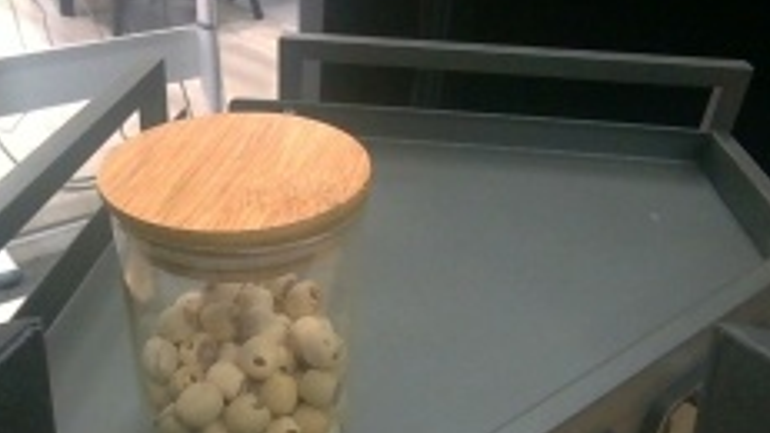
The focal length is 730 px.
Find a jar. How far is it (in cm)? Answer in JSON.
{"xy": [235, 191], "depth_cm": 16.0}
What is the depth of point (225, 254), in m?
0.15
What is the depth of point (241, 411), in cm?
18.2
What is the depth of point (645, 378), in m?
0.22
